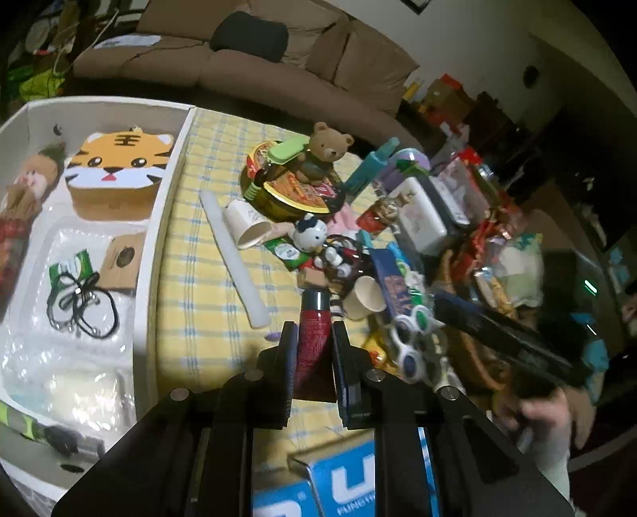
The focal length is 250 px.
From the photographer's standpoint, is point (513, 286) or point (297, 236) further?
point (513, 286)

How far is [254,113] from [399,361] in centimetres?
100.9

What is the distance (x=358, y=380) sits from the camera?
78 millimetres

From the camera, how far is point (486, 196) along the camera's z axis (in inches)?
17.12

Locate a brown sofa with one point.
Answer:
(247, 60)

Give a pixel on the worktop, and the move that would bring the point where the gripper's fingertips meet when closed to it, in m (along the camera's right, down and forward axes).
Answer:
[207, 278], offset (-0.116, -0.018, 0.122)

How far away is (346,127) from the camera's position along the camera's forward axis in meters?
1.015

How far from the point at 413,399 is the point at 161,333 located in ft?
0.727

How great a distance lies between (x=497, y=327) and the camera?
0.140 m

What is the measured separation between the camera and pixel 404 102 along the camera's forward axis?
55.20 inches

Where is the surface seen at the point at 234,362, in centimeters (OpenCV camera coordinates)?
(-7.8, 9.8, 22.1)

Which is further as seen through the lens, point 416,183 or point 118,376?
point 416,183

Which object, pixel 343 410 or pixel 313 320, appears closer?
pixel 343 410

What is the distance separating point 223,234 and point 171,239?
0.066 m

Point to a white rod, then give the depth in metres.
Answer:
(235, 255), 0.280 metres

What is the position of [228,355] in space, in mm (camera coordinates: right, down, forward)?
(-84, 91, 222)

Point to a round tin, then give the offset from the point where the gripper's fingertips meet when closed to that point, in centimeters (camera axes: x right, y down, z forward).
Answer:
(295, 195), offset (-2.4, -12.8, 19.4)

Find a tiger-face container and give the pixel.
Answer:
(116, 175)

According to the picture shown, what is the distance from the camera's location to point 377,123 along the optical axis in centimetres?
107.7

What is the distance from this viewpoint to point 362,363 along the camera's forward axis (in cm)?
8.9

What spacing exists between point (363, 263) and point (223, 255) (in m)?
0.186

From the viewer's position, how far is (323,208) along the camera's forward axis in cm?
33.6

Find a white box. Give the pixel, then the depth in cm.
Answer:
[159,223], 15.2 cm
